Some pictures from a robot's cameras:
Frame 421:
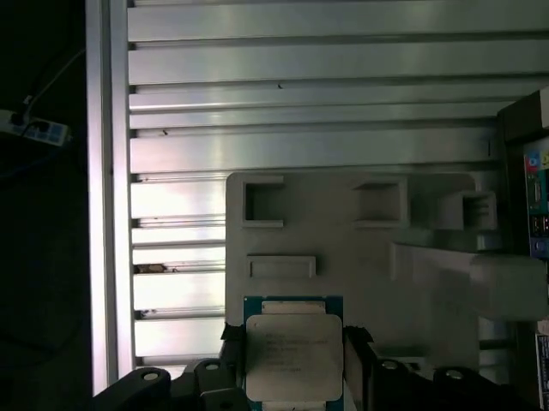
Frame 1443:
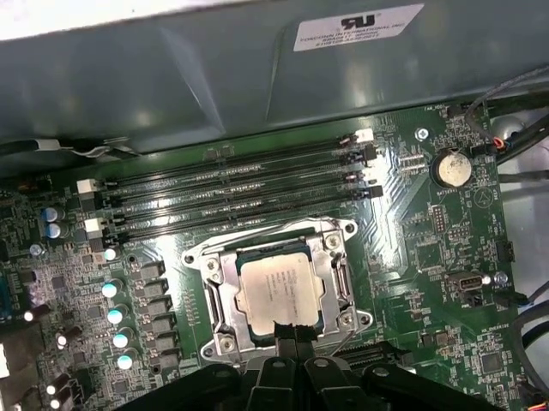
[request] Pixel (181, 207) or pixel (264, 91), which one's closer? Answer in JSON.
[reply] {"answer": "pixel (264, 91)"}
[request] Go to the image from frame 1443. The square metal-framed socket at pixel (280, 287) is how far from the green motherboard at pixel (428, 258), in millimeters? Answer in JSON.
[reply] {"answer_mm": 93}
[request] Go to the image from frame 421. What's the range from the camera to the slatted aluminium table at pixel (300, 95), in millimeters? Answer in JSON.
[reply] {"answer_mm": 303}
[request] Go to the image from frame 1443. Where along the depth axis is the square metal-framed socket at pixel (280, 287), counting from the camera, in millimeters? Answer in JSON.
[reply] {"answer_mm": 192}
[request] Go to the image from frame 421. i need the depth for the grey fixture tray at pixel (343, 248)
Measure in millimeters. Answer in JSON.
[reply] {"answer_mm": 291}
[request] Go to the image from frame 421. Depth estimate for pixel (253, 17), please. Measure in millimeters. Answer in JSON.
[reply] {"answer_mm": 305}
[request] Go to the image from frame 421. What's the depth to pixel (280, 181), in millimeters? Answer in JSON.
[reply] {"answer_mm": 254}
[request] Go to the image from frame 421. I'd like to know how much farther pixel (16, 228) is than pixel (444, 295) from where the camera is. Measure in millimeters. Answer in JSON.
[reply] {"answer_mm": 897}
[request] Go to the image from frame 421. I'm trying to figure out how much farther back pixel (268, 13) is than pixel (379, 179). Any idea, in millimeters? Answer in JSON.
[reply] {"answer_mm": 49}
